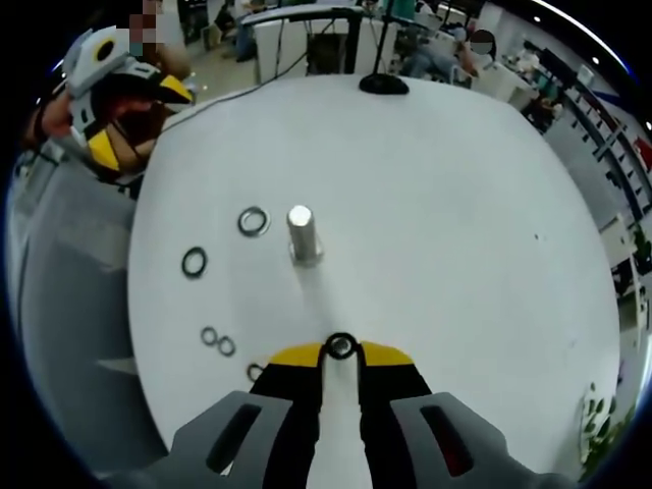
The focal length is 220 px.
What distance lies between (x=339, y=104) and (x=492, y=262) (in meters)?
0.342

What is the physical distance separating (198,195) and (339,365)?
0.250 meters

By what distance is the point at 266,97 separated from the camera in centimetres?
32.3

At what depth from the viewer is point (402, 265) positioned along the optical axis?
0.681 feet

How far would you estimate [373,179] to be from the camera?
24.8 cm

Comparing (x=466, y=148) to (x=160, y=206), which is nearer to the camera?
(x=160, y=206)

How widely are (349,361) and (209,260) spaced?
0.552 ft

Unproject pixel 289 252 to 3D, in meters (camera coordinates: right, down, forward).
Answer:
(-0.042, 0.003, 0.206)

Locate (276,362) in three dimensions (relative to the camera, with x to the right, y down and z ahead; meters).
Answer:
(-0.024, 0.048, 0.081)

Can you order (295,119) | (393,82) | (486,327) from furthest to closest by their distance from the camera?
(393,82)
(295,119)
(486,327)

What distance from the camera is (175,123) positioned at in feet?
0.963

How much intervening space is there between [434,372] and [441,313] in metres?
0.060

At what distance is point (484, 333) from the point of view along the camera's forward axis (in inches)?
7.15

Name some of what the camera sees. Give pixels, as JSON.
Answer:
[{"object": "small washer", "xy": [341, 347]}]

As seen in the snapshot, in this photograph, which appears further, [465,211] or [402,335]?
[465,211]

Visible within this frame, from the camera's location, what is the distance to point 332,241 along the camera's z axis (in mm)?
213

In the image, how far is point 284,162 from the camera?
252 millimetres

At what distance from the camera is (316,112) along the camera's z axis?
11.87 inches
